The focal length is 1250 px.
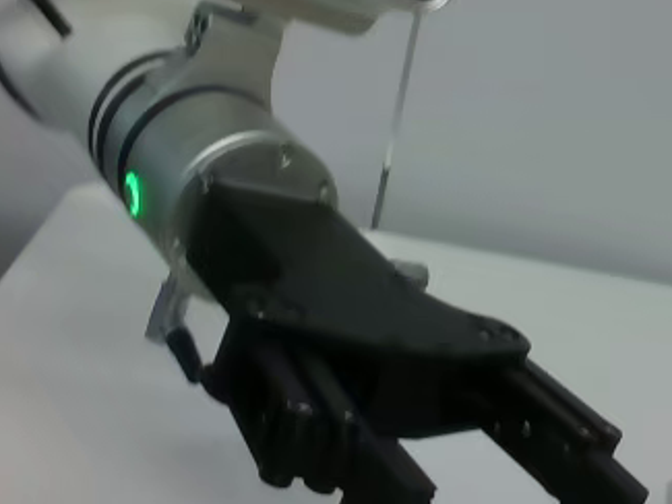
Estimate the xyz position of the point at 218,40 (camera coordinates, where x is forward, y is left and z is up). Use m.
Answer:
(0.404, 0.038, 0.068)

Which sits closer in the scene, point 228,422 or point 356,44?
point 228,422

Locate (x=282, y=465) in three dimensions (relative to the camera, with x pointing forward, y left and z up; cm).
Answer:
(28.3, 1.2, -4.7)

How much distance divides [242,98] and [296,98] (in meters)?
0.404

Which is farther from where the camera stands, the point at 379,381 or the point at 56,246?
the point at 56,246

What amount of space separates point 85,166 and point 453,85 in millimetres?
240

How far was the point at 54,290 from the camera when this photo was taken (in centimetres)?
65.2

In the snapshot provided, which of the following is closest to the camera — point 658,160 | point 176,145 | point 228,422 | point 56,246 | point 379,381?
point 379,381

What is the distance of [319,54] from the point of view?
0.793m

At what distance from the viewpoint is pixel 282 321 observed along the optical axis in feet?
0.987

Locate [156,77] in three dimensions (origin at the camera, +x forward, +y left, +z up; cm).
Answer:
(40.8, 5.8, 5.7)

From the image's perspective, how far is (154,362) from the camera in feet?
1.962

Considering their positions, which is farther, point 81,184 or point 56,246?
point 81,184

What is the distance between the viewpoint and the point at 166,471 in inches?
20.37

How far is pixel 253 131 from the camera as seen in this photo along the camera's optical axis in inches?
15.04

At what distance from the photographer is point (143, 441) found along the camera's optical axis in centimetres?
53.6

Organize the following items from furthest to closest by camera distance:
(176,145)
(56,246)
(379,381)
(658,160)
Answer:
(658,160) → (56,246) → (176,145) → (379,381)

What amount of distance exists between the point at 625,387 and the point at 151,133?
35.9cm

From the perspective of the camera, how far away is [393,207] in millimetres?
830

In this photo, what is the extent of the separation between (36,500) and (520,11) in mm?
436

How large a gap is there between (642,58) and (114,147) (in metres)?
0.458

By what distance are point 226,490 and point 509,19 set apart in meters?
0.385

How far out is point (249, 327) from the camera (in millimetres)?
302
